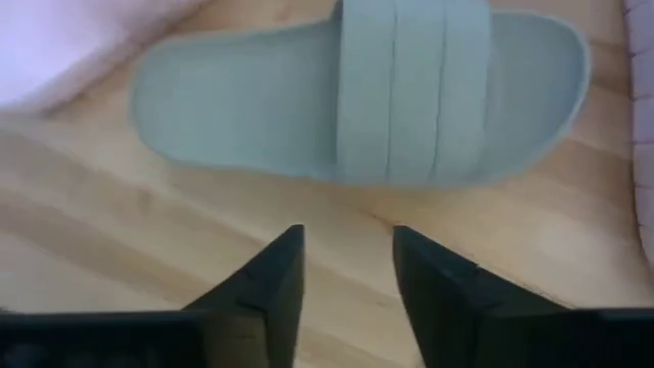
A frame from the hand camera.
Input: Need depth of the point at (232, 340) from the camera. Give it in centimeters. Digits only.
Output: 4
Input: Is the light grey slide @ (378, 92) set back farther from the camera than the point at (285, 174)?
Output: No.
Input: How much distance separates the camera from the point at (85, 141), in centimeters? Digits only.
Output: 24
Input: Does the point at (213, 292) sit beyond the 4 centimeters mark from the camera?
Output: Yes.
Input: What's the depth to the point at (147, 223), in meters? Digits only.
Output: 0.24
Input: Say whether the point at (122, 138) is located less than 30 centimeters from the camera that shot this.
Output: Yes.
